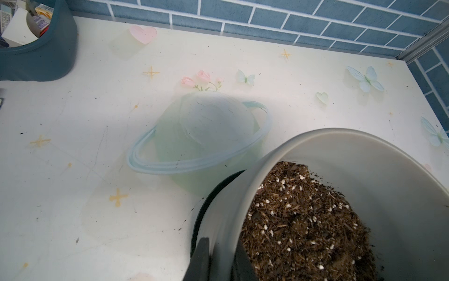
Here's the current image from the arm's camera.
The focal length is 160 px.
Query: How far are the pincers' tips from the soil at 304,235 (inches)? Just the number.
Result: 4
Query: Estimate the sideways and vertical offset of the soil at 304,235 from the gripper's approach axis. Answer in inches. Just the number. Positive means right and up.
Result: (3, -2)
